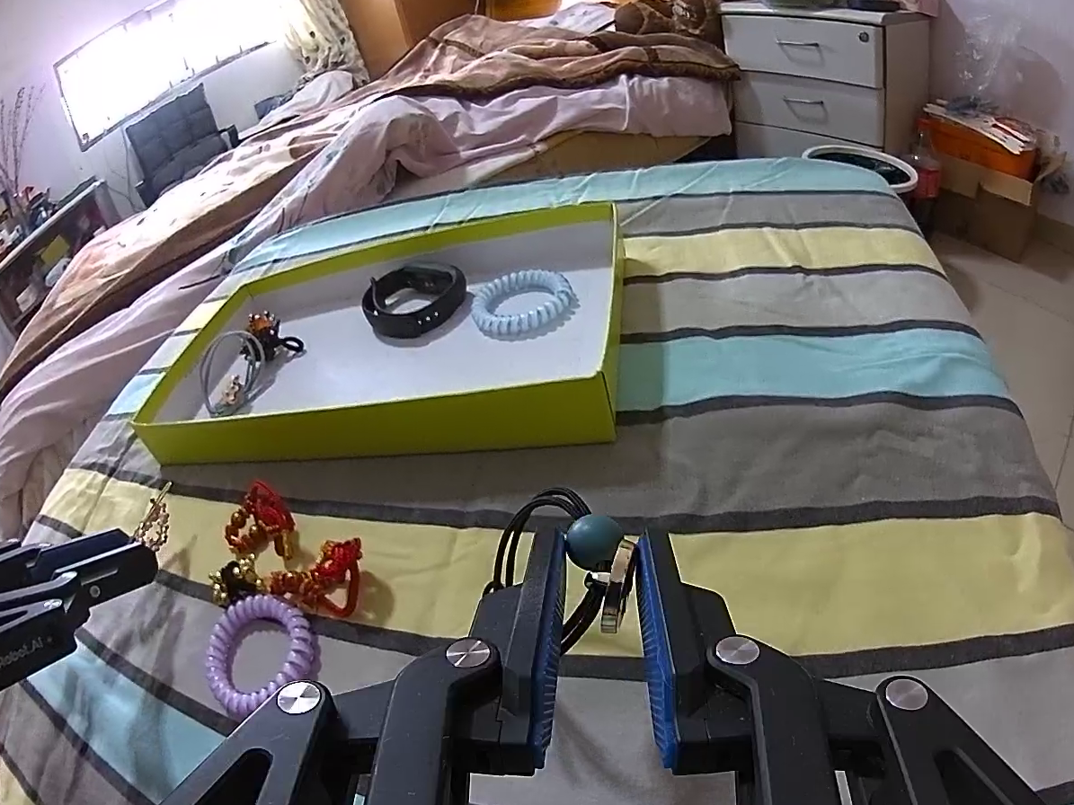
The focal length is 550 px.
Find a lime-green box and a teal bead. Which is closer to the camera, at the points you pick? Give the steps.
Lime-green box: pixel (527, 385), depth ≈ 19.1 cm
Teal bead: pixel (591, 540), depth ≈ 12.3 cm
Comparison: 12.3 < 19.1
Answer: teal bead
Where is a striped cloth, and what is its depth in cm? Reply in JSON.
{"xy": [821, 426], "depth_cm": 19.5}
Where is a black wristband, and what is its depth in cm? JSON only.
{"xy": [442, 280], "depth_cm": 30.4}
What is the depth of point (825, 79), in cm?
95.9
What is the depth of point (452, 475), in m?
0.214
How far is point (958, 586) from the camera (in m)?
0.139
